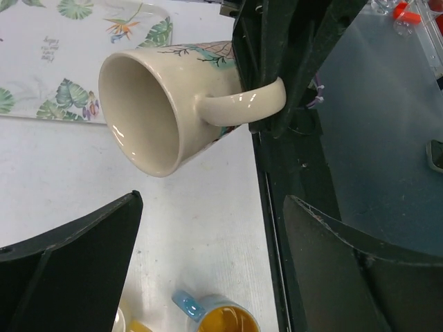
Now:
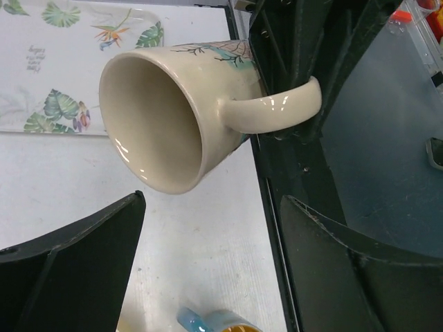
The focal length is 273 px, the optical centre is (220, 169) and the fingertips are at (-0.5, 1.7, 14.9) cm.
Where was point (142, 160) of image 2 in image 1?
[135, 148]
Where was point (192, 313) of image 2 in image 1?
[186, 295]
